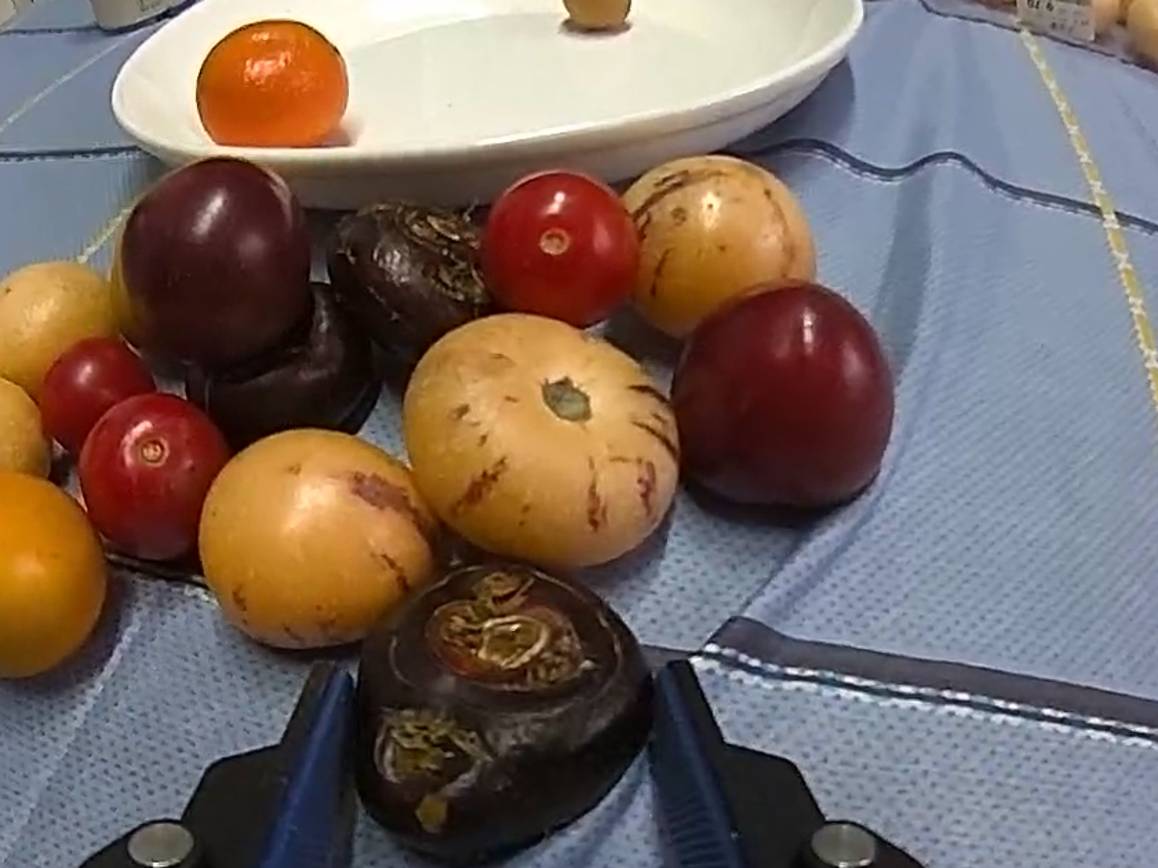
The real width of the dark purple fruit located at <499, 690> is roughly 4.5 cm.
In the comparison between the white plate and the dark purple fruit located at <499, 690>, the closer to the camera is the dark purple fruit.
